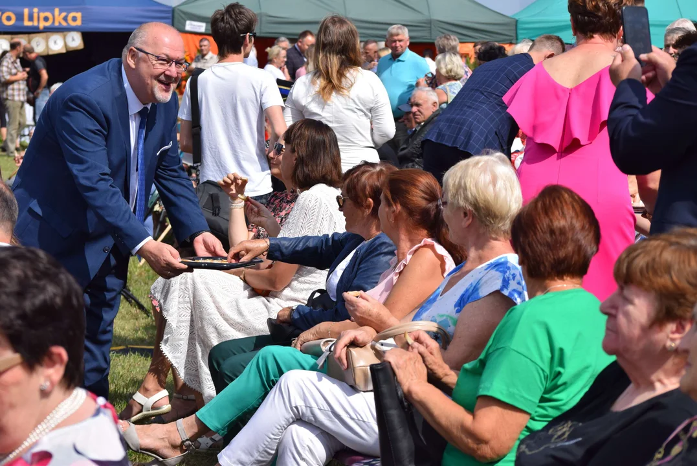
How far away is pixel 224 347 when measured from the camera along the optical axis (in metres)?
4.13

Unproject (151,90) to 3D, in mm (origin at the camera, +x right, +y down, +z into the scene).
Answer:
(-917, -660, 3734)

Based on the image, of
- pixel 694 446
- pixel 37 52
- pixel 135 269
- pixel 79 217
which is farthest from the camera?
pixel 37 52

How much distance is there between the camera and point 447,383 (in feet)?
8.58

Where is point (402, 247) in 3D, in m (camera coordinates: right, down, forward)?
(0.24, 0.06, 3.53)

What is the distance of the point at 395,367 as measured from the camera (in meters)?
2.53

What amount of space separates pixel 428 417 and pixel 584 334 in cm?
52

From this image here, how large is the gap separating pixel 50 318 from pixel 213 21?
168 inches

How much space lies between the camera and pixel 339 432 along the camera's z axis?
3.07 meters

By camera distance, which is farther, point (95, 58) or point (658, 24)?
point (95, 58)

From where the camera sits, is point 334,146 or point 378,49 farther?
point 378,49

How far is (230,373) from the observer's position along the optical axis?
3.87m

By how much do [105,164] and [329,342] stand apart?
1.33m

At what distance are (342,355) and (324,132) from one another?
2.05m

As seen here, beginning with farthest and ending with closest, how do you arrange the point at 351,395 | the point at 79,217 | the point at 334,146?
the point at 334,146 > the point at 79,217 > the point at 351,395

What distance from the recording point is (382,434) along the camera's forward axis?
2504 millimetres

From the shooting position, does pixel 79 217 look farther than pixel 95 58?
No

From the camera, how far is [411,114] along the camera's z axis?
7.50 metres

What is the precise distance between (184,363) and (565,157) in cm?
233

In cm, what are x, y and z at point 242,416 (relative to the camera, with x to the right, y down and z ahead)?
(-45, 78, 343)

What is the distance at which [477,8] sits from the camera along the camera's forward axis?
19531 millimetres

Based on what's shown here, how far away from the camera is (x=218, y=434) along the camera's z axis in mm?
3525

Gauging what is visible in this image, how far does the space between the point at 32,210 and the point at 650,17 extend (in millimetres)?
13727
